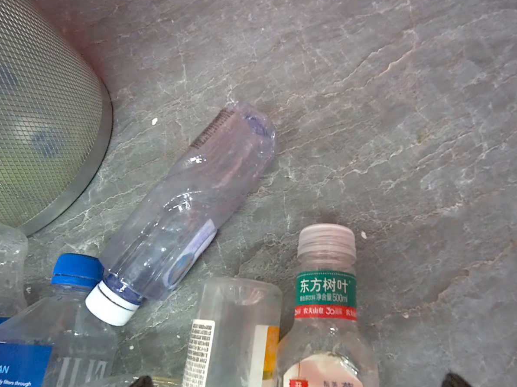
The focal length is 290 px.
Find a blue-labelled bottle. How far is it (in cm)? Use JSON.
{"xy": [152, 251], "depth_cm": 20.4}
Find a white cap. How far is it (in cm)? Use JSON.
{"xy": [109, 307], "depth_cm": 20.6}
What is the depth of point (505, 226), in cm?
22.9
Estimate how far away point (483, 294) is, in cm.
21.6
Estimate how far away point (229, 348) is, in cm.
16.8
